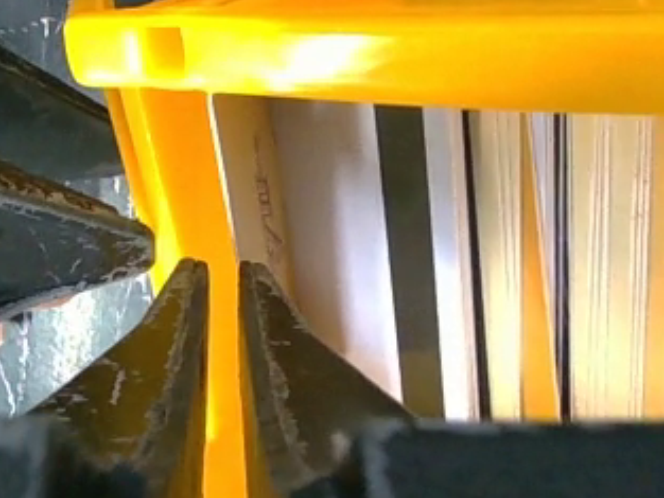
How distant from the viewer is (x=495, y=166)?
15.5cm

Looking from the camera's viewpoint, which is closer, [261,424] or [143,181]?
[261,424]

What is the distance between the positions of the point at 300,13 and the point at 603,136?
0.229 feet

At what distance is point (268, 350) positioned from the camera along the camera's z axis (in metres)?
0.100

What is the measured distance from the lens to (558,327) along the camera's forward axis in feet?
0.539

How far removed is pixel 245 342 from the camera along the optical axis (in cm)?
10.3

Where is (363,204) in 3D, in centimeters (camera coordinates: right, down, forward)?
(0.6, -0.9, 17.2)

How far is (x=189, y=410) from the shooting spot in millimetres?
85

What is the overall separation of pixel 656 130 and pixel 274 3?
0.067 meters

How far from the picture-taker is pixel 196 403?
84mm

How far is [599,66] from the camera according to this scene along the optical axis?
8.3 cm

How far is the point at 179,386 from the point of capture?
89 millimetres

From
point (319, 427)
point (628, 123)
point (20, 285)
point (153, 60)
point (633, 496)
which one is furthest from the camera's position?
point (20, 285)

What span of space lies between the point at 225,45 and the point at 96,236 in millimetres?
75

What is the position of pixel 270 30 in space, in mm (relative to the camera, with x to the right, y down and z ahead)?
(-7, -26, 96)

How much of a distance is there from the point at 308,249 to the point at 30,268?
59mm

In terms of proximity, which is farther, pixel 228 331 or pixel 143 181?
pixel 143 181

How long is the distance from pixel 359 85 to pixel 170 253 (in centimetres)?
8.6

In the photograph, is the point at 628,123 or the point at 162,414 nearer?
the point at 162,414

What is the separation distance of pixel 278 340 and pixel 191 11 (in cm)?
4.3

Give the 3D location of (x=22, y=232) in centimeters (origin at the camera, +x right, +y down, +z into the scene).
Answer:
(-5.9, -0.3, 15.4)

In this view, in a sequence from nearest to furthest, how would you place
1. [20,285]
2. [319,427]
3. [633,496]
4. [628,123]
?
[633,496] → [319,427] → [628,123] → [20,285]

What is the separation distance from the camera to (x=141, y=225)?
0.554 feet
